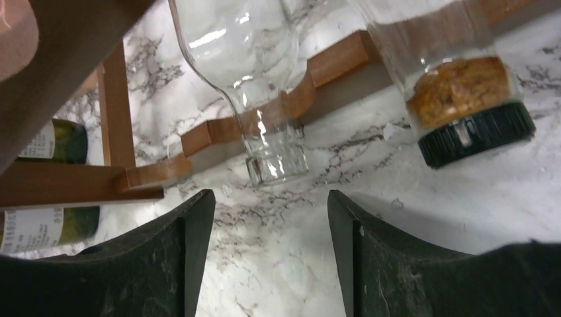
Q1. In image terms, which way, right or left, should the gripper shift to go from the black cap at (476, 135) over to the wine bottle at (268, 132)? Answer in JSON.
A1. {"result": "left"}

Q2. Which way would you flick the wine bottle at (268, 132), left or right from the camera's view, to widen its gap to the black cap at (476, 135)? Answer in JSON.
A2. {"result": "left"}

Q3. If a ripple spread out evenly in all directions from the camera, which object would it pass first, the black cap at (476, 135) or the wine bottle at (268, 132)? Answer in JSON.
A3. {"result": "the black cap"}

